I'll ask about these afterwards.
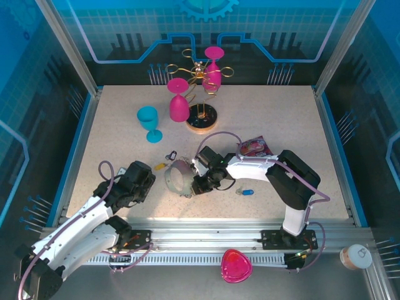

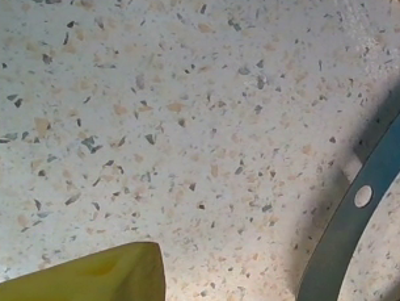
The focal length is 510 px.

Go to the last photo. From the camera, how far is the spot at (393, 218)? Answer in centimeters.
21.5 cm
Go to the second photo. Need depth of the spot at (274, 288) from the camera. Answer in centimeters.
20.3 cm
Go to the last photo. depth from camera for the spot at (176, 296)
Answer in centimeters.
18.7 cm
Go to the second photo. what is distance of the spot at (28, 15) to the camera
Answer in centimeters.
14.0 cm
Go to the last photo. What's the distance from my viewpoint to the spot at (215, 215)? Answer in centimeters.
18.2 cm
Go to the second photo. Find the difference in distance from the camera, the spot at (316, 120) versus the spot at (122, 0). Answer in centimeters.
3.7 cm
